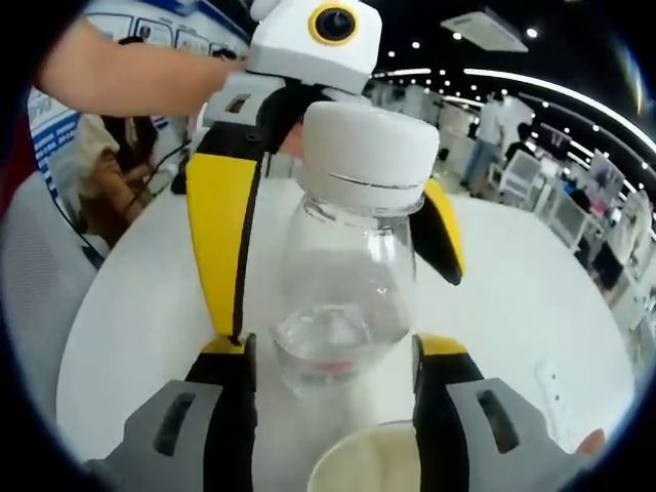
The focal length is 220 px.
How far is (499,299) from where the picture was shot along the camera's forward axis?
0.758 feet

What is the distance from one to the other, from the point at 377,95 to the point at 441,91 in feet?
4.95

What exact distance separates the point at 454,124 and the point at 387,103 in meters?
1.60

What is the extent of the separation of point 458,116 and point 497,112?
182.6cm

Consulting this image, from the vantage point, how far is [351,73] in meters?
0.10

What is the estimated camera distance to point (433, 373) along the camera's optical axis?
6.9 centimetres

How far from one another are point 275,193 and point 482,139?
3.31 m

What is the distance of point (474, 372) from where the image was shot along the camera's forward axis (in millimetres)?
63

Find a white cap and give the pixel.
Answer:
(369, 155)

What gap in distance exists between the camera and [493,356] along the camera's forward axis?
6.44 inches

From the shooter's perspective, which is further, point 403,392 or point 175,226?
point 175,226

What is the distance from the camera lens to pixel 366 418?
0.12 metres

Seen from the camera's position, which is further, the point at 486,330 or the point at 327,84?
the point at 486,330

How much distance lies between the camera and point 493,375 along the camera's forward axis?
5.71 inches

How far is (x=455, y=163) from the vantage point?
369.8 centimetres

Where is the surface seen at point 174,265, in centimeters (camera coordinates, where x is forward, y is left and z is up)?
(21.1, 19.0, -2.9)

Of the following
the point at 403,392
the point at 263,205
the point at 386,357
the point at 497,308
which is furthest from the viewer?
the point at 263,205

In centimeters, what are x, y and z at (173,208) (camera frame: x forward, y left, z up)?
(30.2, 27.6, 5.8)

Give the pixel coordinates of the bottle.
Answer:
(343, 308)
